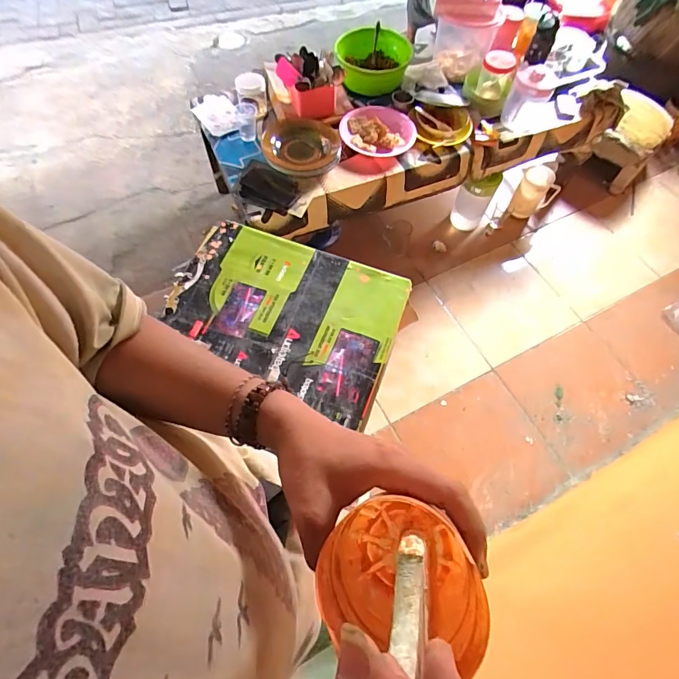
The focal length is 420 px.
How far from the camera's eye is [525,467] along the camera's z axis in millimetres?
1271

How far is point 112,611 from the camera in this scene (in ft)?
0.554

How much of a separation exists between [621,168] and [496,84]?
70.2 centimetres

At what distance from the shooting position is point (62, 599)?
0.152 m

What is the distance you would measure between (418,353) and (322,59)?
0.945m

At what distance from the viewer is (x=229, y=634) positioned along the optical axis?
0.228 m

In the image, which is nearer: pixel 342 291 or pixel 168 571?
pixel 168 571

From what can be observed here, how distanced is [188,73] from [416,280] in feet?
5.668

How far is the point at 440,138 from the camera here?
1281 millimetres

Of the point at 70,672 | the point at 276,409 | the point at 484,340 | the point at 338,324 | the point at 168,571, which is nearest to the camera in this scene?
the point at 70,672

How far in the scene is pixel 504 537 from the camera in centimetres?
110.8

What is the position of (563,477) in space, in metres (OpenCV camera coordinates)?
(0.646, 0.396, 1.220)

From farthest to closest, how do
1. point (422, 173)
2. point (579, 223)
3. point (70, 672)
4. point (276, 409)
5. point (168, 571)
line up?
point (579, 223) > point (422, 173) > point (276, 409) > point (168, 571) > point (70, 672)

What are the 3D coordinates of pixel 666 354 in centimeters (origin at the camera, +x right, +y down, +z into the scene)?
(111.0, 5.0, 143.9)

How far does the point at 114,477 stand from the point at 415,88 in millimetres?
1478

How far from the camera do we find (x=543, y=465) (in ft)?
4.102

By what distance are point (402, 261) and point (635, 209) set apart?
3.351 ft

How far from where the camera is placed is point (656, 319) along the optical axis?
58.35 inches

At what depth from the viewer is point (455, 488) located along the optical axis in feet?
0.787

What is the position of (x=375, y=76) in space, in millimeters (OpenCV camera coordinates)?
(112, -814, 1275)

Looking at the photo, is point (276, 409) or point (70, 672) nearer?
point (70, 672)

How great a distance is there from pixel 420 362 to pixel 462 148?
68.5 cm

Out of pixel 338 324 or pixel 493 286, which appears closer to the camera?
pixel 338 324
